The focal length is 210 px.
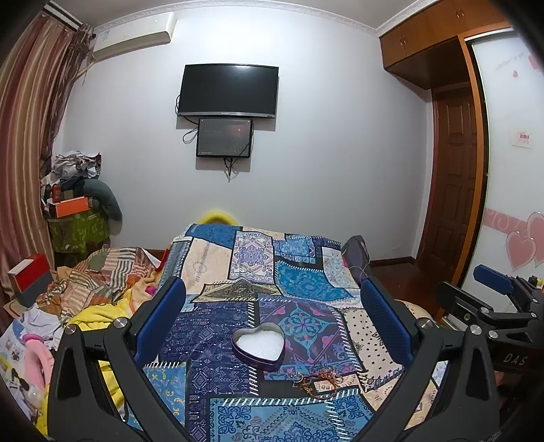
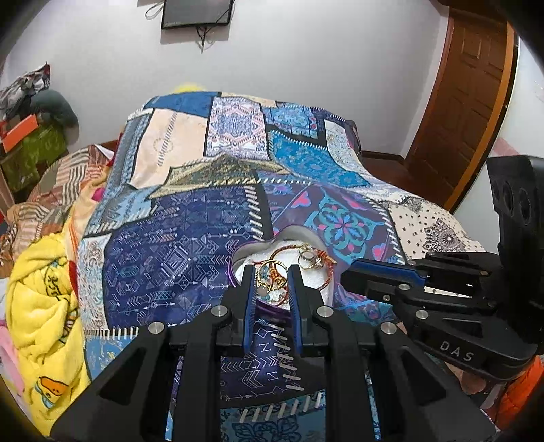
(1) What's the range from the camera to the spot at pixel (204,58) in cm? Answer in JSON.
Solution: {"estimate_cm": 94}
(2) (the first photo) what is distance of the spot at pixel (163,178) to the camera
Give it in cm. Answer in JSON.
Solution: {"estimate_cm": 145}
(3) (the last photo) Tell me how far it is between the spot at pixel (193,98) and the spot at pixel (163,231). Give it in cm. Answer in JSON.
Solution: {"estimate_cm": 55}
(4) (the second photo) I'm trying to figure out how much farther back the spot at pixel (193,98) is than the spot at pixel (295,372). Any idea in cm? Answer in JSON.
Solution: {"estimate_cm": 42}
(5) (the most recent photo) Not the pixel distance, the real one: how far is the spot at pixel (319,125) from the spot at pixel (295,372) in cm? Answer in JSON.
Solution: {"estimate_cm": 72}
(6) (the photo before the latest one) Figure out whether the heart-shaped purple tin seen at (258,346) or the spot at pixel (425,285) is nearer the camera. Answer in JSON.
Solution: {"estimate": "heart-shaped purple tin seen at (258,346)"}
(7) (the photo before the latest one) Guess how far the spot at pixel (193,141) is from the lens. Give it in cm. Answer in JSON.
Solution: {"estimate_cm": 142}
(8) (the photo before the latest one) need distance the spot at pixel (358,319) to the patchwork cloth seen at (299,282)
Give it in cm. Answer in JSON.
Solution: {"estimate_cm": 34}
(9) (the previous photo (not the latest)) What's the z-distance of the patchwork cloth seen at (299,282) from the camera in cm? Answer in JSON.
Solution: {"estimate_cm": 76}
